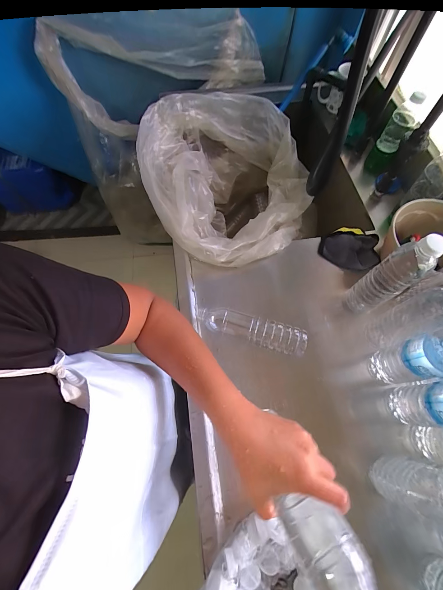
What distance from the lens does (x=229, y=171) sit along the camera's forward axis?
945 mm

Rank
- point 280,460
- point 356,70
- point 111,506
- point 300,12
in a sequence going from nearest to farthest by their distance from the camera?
point 111,506 → point 280,460 → point 356,70 → point 300,12

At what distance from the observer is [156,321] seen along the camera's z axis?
349 mm

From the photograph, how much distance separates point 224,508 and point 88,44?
4.412ft

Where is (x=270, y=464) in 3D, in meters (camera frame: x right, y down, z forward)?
(0.051, 0.175, 0.266)

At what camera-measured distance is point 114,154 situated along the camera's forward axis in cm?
109.0

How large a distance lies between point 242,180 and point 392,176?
1.600 ft

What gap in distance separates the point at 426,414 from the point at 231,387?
0.305m

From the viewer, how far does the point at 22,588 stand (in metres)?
0.152

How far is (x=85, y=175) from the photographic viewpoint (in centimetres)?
120.1

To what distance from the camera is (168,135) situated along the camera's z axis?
0.727m

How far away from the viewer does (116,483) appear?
0.240 metres

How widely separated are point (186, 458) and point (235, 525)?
0.580ft

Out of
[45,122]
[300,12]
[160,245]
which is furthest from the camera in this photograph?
[160,245]

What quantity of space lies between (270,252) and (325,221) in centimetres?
33.4

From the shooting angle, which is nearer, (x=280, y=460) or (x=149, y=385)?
(x=280, y=460)

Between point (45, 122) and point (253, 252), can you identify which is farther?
point (45, 122)

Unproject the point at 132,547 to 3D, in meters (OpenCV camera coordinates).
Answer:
(-0.087, 0.246, 0.252)

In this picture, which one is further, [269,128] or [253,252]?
[269,128]

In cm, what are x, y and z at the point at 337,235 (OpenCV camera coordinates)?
(26.4, -13.6, 58.8)

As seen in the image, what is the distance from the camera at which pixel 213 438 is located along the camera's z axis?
44.4 centimetres

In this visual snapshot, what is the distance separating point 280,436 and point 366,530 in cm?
35.8

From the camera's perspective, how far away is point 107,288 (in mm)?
302
